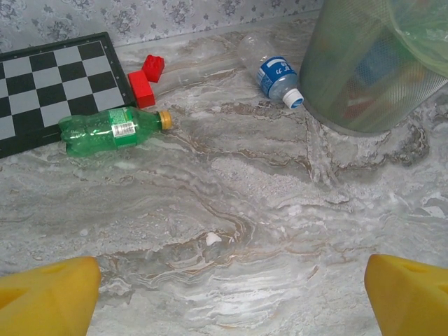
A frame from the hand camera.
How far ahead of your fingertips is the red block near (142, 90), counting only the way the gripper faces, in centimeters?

40.9 cm

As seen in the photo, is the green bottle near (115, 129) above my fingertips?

yes

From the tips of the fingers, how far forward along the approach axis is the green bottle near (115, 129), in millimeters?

313 mm

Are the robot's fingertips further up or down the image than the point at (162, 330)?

up

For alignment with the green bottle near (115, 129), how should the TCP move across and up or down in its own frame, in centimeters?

16.7 cm left; 4.8 cm down

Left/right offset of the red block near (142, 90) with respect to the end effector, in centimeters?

15.1 cm left

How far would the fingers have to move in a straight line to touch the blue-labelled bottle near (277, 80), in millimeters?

430 mm

